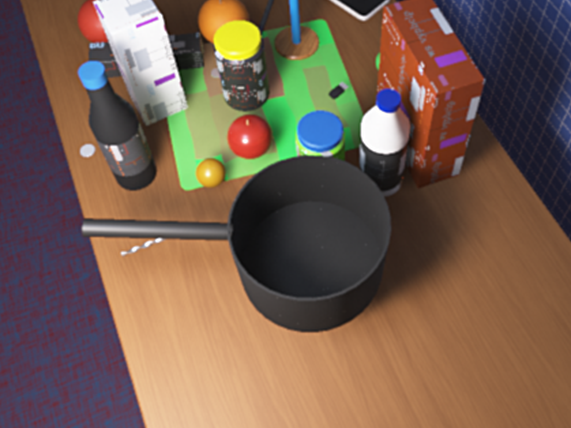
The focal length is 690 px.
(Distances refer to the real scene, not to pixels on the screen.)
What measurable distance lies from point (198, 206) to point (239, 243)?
11.3cm

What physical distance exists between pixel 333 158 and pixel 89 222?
0.307 meters

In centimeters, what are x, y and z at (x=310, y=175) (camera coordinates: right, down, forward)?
(3.3, -5.3, 93.8)

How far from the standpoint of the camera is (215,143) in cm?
105.8

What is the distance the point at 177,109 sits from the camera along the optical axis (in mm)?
1086

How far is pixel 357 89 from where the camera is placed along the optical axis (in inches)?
43.13

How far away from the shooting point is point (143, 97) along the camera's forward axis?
1027mm

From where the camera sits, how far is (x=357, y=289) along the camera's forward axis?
0.824m

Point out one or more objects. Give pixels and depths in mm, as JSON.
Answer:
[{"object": "bottle", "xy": [117, 131], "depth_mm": 906}, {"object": "jar", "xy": [241, 66], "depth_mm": 984}]

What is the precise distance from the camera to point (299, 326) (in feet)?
2.921

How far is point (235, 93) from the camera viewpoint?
104.1cm

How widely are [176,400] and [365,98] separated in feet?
1.711

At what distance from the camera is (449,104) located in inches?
32.84

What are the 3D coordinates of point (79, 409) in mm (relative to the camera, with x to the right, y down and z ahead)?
(-474, 448, 1719)

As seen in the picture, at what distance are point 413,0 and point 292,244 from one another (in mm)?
369
